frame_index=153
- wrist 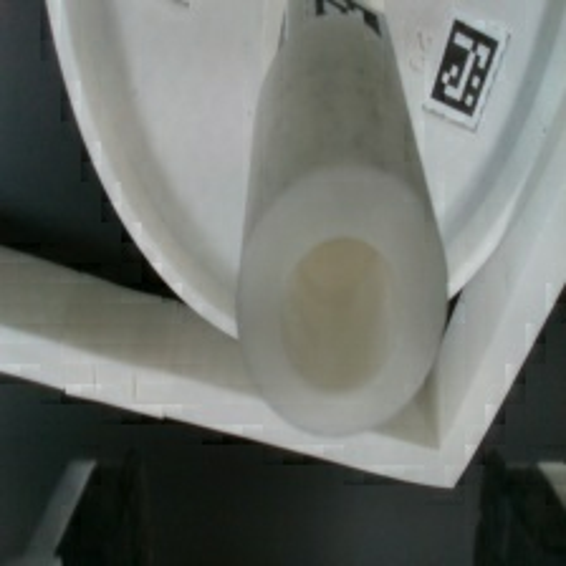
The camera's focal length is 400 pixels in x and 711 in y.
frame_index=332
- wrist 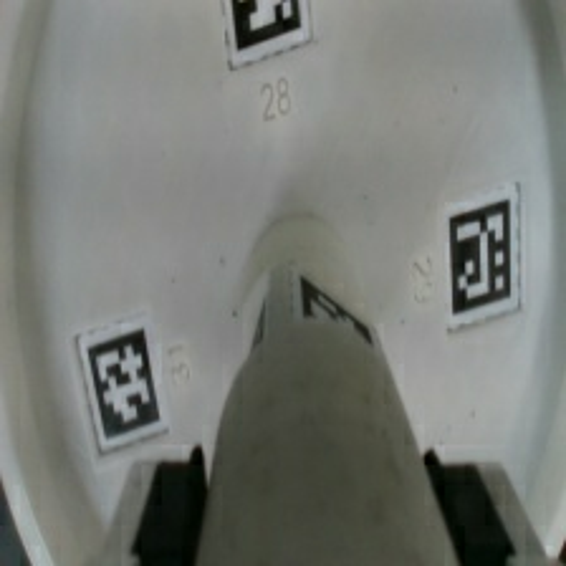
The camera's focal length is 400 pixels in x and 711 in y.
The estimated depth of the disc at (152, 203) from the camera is 130 mm.
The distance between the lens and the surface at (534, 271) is 137 mm.
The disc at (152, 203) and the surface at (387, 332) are 83 mm apart.
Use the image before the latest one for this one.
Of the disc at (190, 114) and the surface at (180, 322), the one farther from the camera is the surface at (180, 322).
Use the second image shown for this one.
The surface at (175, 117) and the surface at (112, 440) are 69 mm apart.
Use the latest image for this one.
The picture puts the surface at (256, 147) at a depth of 128 mm.
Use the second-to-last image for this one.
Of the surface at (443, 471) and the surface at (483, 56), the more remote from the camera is the surface at (443, 471).
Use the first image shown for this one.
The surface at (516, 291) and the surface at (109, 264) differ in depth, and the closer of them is the surface at (516, 291).
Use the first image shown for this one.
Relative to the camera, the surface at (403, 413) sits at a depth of 219 mm.
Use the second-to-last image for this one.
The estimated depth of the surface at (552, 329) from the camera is 227 mm.
